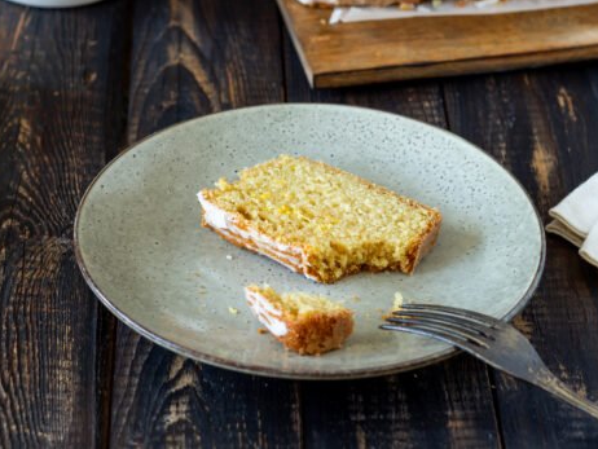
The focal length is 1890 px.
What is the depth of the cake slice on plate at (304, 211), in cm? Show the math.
Opposite edges: (219, 181), (418, 265)
Real span ≈ 9.8 cm
Apparent span = √((418 - 219)² + (265 - 181)²) = 216 px
Depth = focal length · real span / apparent span = 1890 · 9.8 / 216 = 85.8 cm
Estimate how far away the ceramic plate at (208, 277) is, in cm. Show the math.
Opposite edges: (74, 239), (544, 239)
Real span ≈ 21.4 cm
Apparent span = 544 - 74 = 470 px
Depth = focal length · real span / apparent span = 1890 · 21.4 / 470 = 86.1 cm
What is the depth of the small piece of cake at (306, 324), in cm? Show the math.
Opposite edges: (247, 303), (354, 323)
Real span ≈ 4.6 cm
Apparent span = √((354 - 247)² + (323 - 303)²) = 109 px
Depth = focal length · real span / apparent span = 1890 · 4.6 / 109 = 79.8 cm
